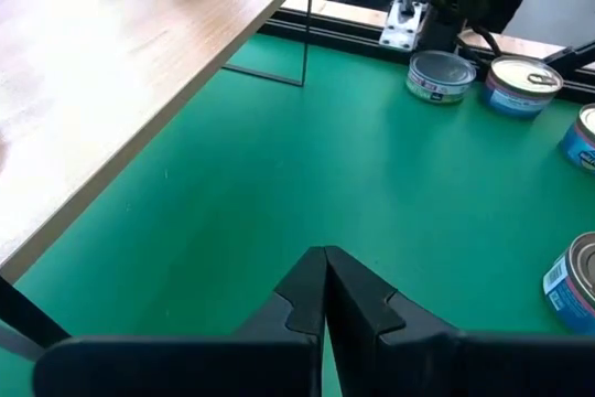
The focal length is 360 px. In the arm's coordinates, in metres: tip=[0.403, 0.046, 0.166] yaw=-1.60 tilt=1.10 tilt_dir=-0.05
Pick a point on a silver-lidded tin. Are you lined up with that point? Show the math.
Silver-lidded tin: pixel (594, 279)
Going straight down, the gripper lands: below the image
Offset right in the image ≈ 0.218 m
Offset up in the image ≈ 0.076 m
Image right, in the arm's axes = (cos(yaw), sin(yaw)) = (cos(-1.60), sin(-1.60)) = (-0.029, -1.000)
Image up, in the arm's axes = (-sin(yaw), cos(yaw)) = (1.000, -0.029)
Move = offset right · image right + offset up · image up = 0.218 · (-0.029, -1.000) + 0.076 · (1.000, -0.029) = (0.070, -0.220) m
New position = tip + move = (0.403, 0.046) + (0.070, -0.220) = (0.473, -0.174) m
Length of the move = √(0.070² + (-0.220)²) = 0.231 m
Lined up (within 0.02 m)? 0.231 ≥ 0.02, so no
